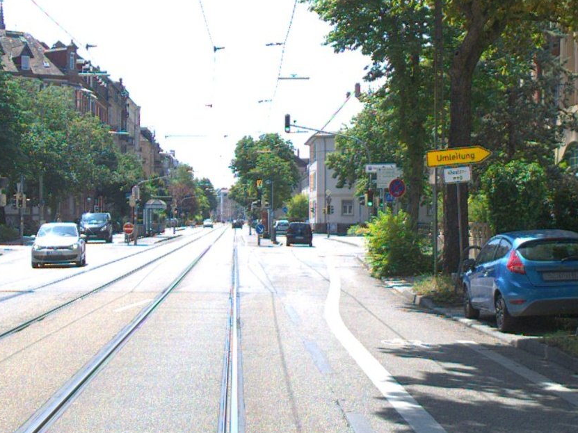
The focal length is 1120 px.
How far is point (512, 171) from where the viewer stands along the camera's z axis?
36.1m

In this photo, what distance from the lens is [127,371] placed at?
1108 centimetres

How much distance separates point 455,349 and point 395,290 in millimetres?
12736

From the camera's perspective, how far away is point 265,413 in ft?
29.2

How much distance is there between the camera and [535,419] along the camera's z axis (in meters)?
9.15

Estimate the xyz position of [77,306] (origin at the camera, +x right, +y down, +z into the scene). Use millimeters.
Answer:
(-3661, 1482, 19296)

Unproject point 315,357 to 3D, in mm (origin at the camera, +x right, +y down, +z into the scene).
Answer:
(292, 1497, 12516)

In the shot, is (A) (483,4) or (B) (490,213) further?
(B) (490,213)

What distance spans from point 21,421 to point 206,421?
1.38 metres

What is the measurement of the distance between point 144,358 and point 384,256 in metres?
22.3

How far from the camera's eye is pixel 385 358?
1272cm

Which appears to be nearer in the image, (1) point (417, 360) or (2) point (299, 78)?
(1) point (417, 360)

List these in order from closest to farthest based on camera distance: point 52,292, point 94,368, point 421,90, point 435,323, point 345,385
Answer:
point 345,385 → point 94,368 → point 435,323 → point 52,292 → point 421,90

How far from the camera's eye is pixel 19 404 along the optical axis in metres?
9.12

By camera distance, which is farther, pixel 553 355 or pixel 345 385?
pixel 553 355

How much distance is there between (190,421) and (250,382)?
6.94ft

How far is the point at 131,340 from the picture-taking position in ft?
46.3

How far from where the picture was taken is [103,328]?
15410 mm

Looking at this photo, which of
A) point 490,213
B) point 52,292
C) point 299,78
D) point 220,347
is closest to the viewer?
point 220,347

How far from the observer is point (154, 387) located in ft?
32.9

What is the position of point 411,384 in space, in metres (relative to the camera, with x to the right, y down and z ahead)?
(1.17, 1.53, 10.81)

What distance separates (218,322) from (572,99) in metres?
31.6

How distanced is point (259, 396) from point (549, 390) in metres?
3.05
